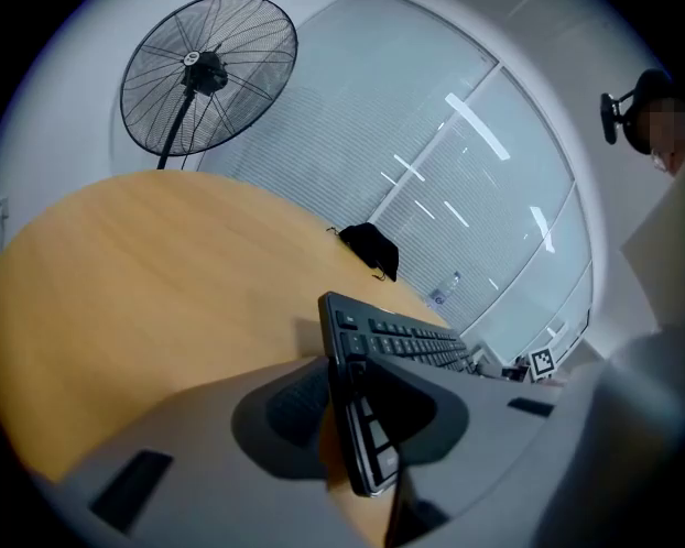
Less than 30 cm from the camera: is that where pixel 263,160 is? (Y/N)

N.

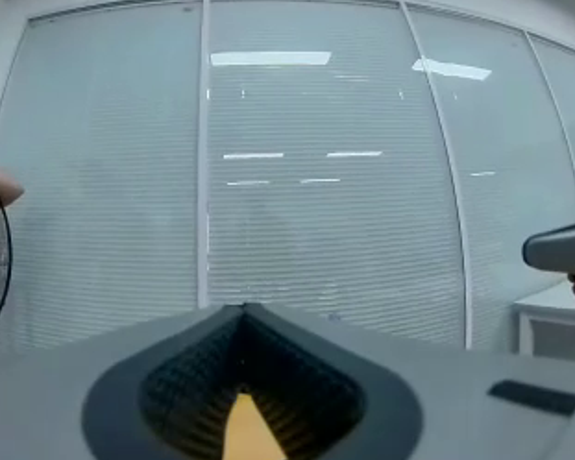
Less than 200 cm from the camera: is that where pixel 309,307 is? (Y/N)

Y.

